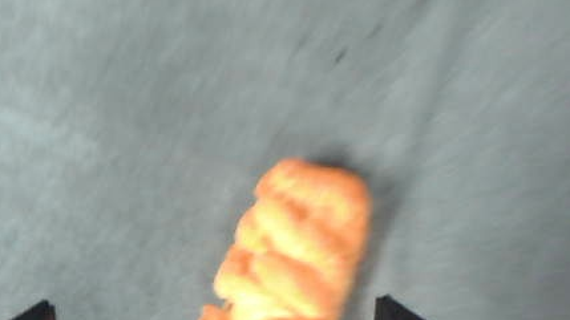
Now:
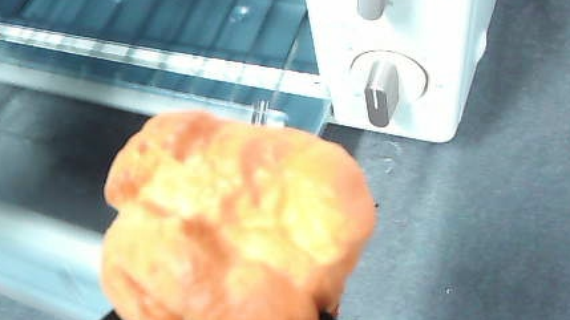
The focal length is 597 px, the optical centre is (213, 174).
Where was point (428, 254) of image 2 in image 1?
[419, 81]
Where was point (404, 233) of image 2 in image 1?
[397, 60]
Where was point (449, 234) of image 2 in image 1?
[444, 59]
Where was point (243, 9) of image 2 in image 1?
out of view
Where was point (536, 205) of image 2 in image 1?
[542, 24]
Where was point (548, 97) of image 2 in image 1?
out of view
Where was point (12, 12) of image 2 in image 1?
out of view
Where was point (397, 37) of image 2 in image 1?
out of view
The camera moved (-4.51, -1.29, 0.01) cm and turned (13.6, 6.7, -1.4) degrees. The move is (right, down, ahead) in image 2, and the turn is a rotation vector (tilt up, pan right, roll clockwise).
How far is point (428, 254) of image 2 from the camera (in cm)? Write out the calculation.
In image 1: (419, 81)
Lens distortion: small
Without the rotation = (419, 81) rotated by (-13.6, -6.7, 1.4) degrees = (342, 228)
Shift in x = 342 − 428 = -86 px
Pixels from centre = 342 − 213 = 129 px
Depth = (focal length × move right − pixels from centre × move ahead) / shift = (597 × (-4.51) − 129 × 0.01) / (-86) = (-2692.47 − 1.29) / (-86) = -2693.76 / (-86) = 31.3 cm
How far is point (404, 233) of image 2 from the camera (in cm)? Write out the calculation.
In image 1: (397, 60)
Lens distortion: small
Without the rotation = (397, 60) rotated by (-13.6, -6.7, 1.4) degrees = (321, 208)
Shift in x = 321 − 404 = -83 px
Pixels from centre = 321 − 213 = 108 px
Depth = (focal length × move right − pixels from centre × move ahead) / shift = (597 × (-4.51) − 108 × 0.01) / (-83) = (-2692.47 − 1.08) / (-83) = -2693.55 / (-83) = 32.5 cm
